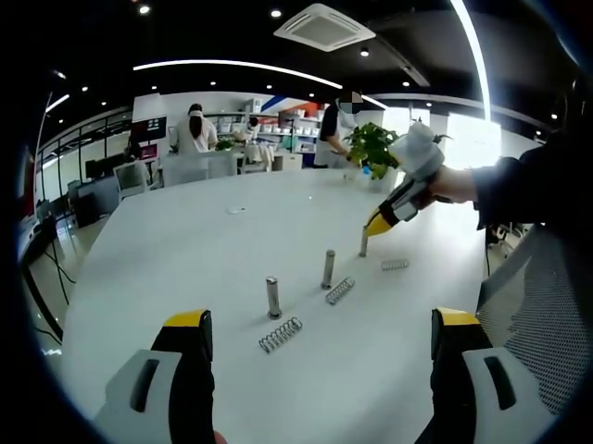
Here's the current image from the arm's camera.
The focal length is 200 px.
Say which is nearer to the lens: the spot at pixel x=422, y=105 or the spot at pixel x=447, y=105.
The spot at pixel x=447, y=105.

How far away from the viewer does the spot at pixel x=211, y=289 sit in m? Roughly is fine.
0.24 m.

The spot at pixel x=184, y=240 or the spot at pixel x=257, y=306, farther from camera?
The spot at pixel x=184, y=240.

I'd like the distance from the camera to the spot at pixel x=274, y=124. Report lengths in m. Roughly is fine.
3.79 m.

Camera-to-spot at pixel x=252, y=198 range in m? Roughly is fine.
0.66 m.

